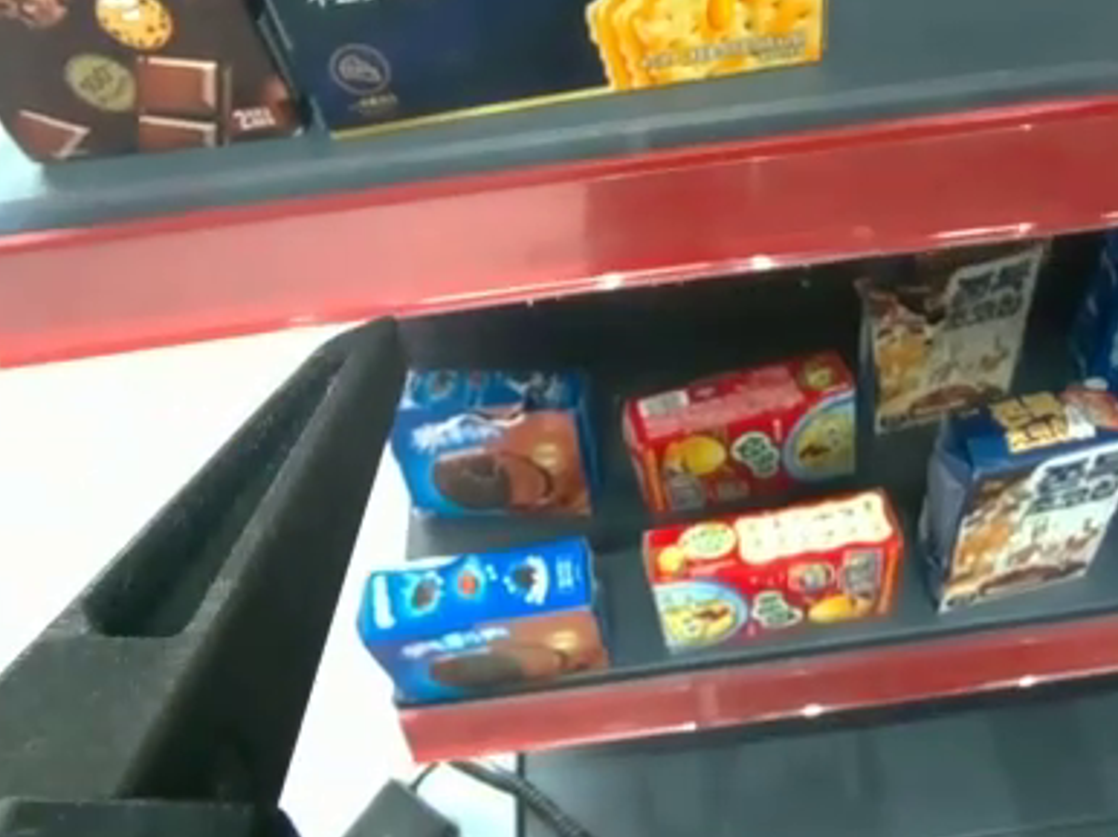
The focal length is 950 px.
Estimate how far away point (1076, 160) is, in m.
0.285
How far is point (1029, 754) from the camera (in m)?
0.998
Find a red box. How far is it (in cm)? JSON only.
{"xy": [748, 432], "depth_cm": 62.1}
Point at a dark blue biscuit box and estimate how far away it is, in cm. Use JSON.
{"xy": [479, 621], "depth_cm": 53.4}
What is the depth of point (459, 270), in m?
0.286
